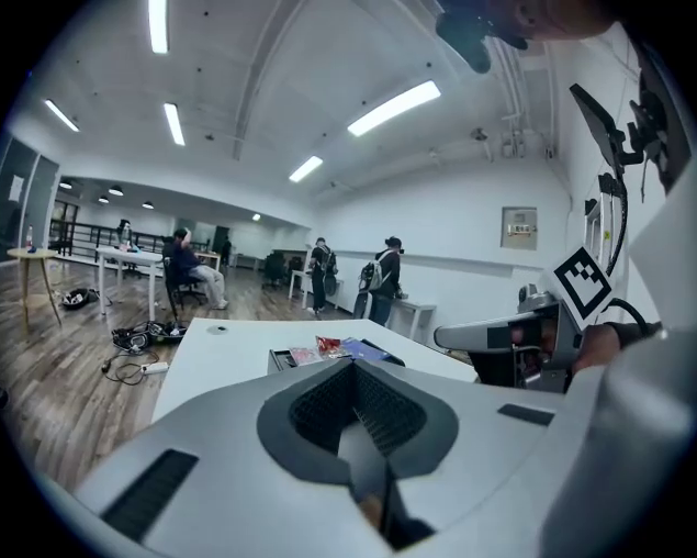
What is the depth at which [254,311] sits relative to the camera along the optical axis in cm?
260.5

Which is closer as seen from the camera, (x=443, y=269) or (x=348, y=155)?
(x=443, y=269)

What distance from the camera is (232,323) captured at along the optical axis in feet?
1.611

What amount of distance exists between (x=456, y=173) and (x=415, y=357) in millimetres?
3008

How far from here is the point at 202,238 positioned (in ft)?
12.148

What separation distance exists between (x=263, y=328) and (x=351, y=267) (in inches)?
129.50

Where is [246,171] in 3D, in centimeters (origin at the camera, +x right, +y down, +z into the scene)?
(-256.9, -269.3, 336.8)

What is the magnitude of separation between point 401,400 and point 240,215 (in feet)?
18.202

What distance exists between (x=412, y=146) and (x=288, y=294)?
4.311m

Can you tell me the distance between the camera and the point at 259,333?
48.5 cm

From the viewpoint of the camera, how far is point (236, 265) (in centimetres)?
459.7

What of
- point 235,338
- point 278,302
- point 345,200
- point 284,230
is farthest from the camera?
point 284,230

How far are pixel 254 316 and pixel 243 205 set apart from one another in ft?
9.805

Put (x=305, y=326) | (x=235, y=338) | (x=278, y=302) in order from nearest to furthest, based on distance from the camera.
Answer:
1. (x=235, y=338)
2. (x=305, y=326)
3. (x=278, y=302)

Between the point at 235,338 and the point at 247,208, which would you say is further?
the point at 247,208

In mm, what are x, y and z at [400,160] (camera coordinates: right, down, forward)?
(961, -2213, 2651)

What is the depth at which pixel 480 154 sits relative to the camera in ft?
5.950

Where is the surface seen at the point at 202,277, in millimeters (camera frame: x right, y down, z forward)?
(-2198, -23, 2035)

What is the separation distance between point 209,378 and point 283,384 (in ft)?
1.074

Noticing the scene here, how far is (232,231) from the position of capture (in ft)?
13.898

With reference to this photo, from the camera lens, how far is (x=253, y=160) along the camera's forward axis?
3.268 meters

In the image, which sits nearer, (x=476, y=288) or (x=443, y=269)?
(x=476, y=288)

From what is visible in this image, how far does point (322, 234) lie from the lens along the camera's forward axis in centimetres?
474.1
